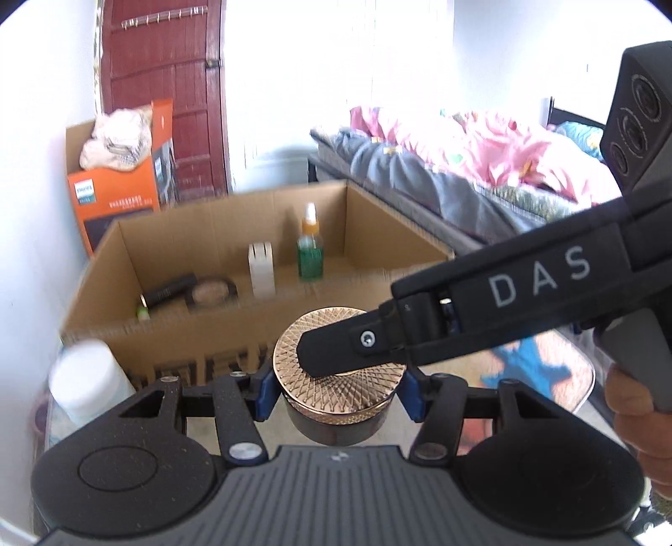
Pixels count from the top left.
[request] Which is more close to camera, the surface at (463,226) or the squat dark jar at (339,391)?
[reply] The squat dark jar at (339,391).
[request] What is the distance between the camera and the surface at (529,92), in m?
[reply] ~1.865m.
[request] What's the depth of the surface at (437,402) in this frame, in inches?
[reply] ~3.3in.
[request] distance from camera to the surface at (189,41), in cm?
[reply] ~128.2cm.
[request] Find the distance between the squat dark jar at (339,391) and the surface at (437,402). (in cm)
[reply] ~4.2cm.
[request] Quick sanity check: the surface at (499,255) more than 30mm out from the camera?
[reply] Yes.
